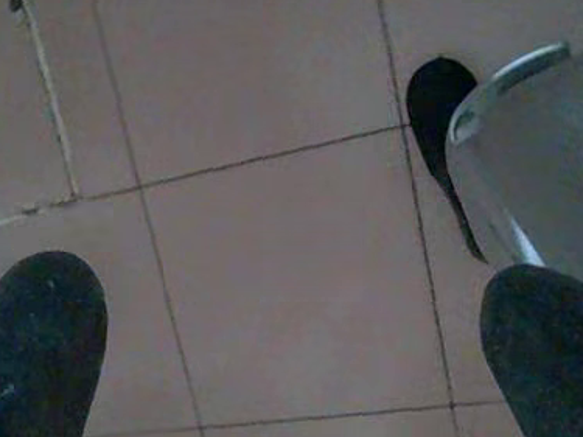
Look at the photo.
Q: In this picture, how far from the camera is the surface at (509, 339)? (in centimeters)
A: Close to 9.3 centimetres.
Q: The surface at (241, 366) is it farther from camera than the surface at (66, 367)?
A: Yes
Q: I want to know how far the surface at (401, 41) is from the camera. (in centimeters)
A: I'd say 61.2 centimetres.
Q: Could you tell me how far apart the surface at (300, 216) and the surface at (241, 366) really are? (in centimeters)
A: They're about 18.9 centimetres apart.
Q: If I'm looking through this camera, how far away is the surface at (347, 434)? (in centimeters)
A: About 68.7 centimetres from the camera.
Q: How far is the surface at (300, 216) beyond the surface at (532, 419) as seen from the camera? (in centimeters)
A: My estimate is 57.3 centimetres.
